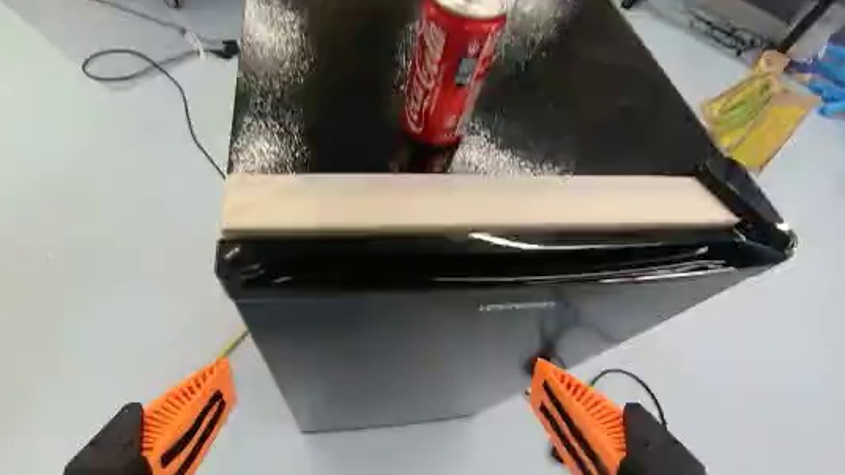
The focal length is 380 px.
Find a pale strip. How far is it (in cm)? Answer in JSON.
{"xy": [478, 202], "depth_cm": 31.5}
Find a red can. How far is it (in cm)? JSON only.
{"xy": [446, 71], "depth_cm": 27.8}
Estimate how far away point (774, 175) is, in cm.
172.3
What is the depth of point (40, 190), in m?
1.142
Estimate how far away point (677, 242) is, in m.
0.318
